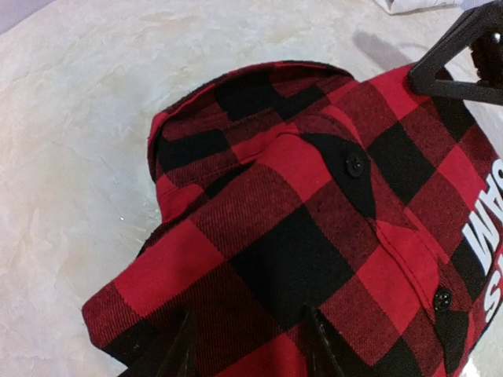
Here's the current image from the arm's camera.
In the left-right direction, the black button at (442, 300) is displaced from the claw by 0.093 m right.
Laterally, the plaid shirt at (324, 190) lies away from the gripper tips by 0.032 m right.
Ignoring sideways offset, the plaid shirt is ahead of the fingertips along the gripper's axis by 0.039 m.
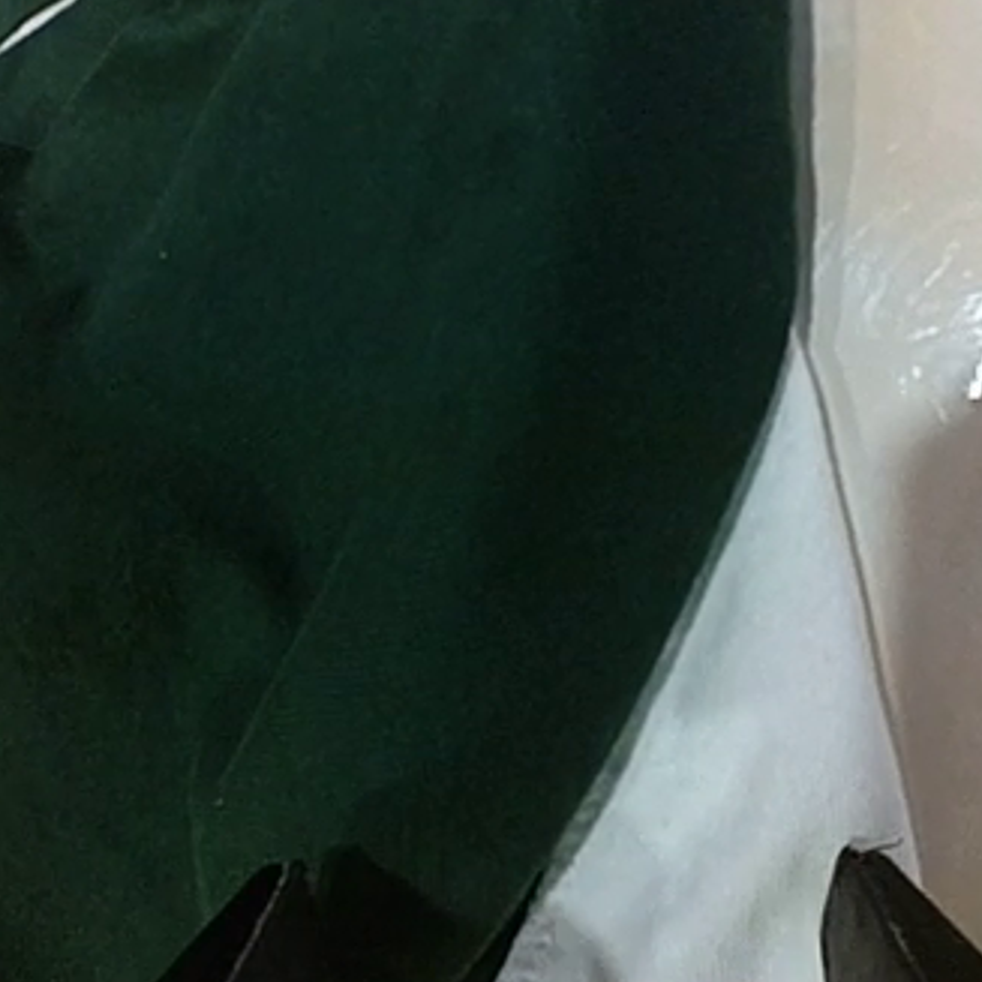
In the left-right direction, the green cloth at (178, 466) is displaced from the claw by 0.052 m left.
Ignoring sideways offset, the green cloth is ahead of the fingertips along the gripper's axis by 0.051 m.
